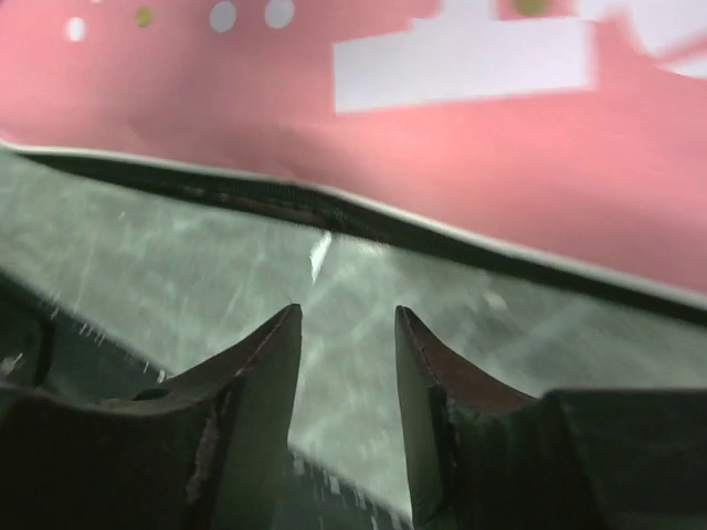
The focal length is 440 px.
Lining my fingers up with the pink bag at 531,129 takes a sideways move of 6.8 centimeters to the right.
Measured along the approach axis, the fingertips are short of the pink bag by 5.9 centimeters.
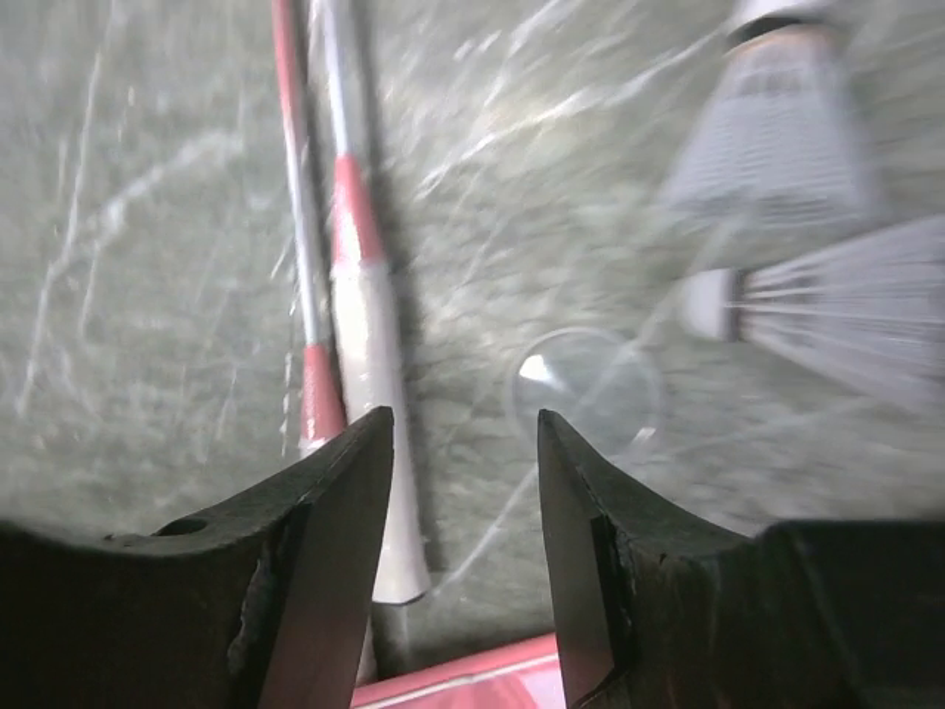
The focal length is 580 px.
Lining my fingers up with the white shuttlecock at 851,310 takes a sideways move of 14.0 centimeters to the right.
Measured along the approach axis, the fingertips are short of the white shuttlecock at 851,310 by 6.7 centimeters.
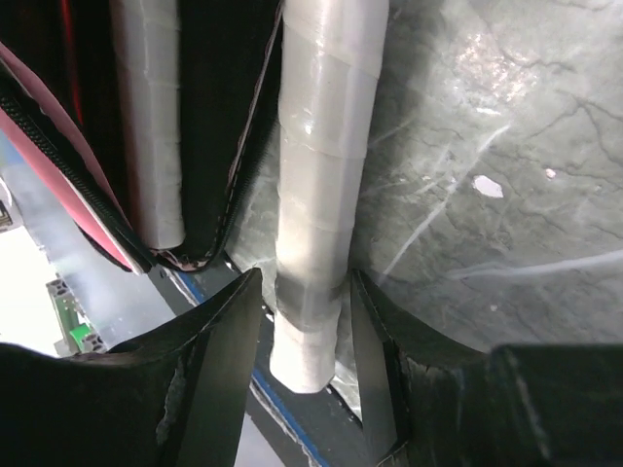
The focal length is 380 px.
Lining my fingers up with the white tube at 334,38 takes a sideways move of 0.9 centimeters to the right.
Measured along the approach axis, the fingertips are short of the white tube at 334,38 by 1.3 centimeters.
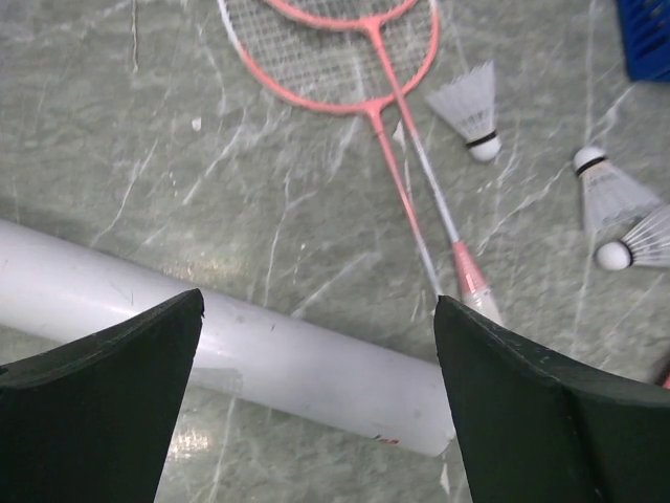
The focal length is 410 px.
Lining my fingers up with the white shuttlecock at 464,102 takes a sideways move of 11.4 centimeters to the right.
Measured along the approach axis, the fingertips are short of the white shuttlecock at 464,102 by 24.2 centimeters.
